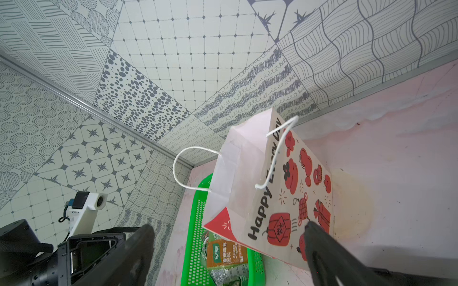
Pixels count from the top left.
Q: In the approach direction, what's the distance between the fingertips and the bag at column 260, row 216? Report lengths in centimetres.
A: 9.0 centimetres
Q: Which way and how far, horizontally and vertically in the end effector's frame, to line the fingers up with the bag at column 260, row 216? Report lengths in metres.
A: 0.044 metres right, then 0.096 metres down
